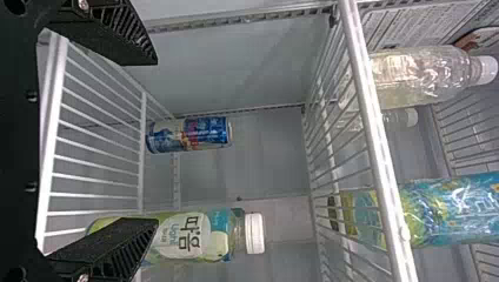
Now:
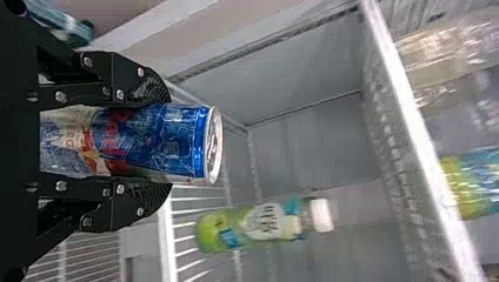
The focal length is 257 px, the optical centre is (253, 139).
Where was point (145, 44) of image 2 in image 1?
out of view
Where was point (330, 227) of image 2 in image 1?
[263, 248]
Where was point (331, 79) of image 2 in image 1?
[280, 85]
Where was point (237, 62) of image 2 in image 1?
[183, 35]
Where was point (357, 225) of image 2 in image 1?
[278, 241]
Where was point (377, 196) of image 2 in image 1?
[302, 214]
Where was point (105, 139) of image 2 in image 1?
out of view
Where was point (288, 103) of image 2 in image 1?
[230, 102]
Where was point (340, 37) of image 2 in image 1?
[304, 39]
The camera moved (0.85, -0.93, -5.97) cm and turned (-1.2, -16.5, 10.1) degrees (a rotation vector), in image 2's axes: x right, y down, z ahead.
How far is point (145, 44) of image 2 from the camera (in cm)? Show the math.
Same point in image 1: out of view, so can't triangulate
Depth ≈ 30.7 cm
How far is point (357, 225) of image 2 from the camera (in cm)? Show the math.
Same point in image 1: (278, 241)
Lens distortion: small
With the camera's turn undone = (278, 241) rotated by (1.2, 16.5, -10.1) degrees = (375, 230)
Parallax in x = 375 − 357 = 18 px
Pixels from centre = 375 − 253 = 122 px
Depth = (focal length × move right − pixels from centre × move ahead) ÷ parallax = (257 × 0.85 − 122 × (-5.97)) ÷ 18 = (218.45 − (-728.34)) ÷ 18 = 946.79 ÷ 18 = 52.6 cm
